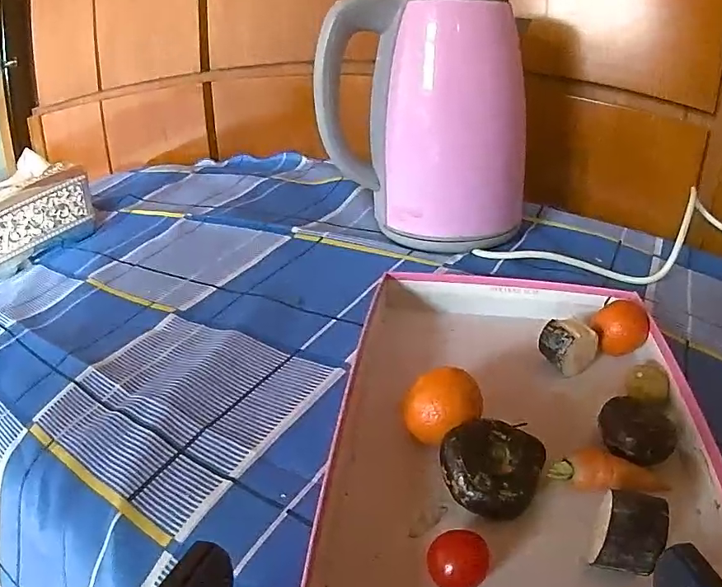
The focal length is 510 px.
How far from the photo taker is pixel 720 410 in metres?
0.263

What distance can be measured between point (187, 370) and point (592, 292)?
0.932 ft

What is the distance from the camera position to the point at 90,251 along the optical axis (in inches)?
21.95

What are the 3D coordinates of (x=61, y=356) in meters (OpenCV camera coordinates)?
(-0.243, 0.037, 0.355)

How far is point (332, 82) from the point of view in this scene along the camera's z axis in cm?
40.9

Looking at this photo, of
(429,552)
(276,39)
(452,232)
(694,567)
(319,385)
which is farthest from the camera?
(276,39)

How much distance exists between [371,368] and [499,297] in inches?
4.44

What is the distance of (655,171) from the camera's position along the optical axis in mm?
490

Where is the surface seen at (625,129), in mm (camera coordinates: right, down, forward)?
(282, -198, 493)

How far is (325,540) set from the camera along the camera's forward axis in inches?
7.47

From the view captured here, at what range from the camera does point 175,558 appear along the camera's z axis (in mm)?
200

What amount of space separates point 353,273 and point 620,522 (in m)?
0.308

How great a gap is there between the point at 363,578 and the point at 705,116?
1.810ft

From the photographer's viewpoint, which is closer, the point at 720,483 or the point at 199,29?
the point at 720,483

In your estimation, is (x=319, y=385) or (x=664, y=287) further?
(x=664, y=287)

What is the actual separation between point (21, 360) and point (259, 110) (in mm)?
546

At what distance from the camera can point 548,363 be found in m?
0.305

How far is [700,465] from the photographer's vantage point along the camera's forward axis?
20.3cm

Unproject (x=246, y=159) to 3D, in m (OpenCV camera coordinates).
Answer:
(-0.191, -0.225, 0.808)

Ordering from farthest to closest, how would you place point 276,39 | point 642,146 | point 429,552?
point 276,39
point 642,146
point 429,552

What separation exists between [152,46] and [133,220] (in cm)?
43.2

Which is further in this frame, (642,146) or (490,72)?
(642,146)

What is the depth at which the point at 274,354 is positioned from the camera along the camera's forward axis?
1.111 ft
